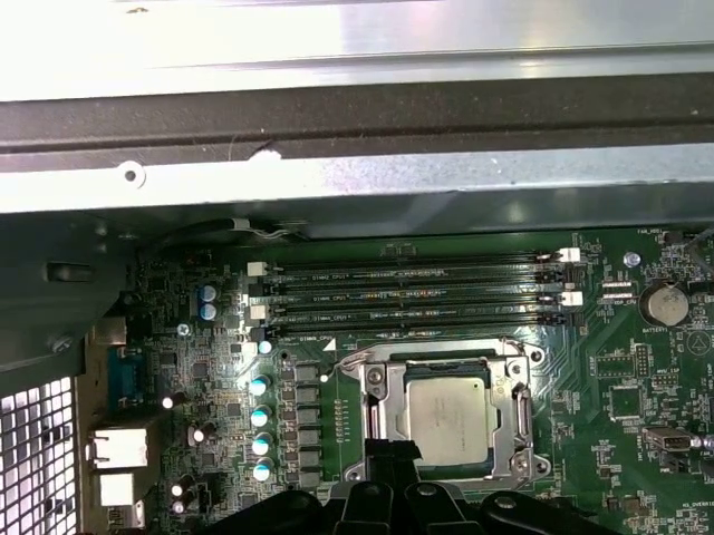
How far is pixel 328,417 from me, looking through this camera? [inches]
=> About 8.7 inches.
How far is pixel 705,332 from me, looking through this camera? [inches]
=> About 8.8 inches.
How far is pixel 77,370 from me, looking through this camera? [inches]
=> About 7.4 inches.
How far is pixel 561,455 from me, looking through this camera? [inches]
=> About 8.7 inches.
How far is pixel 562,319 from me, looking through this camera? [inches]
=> About 8.2 inches.
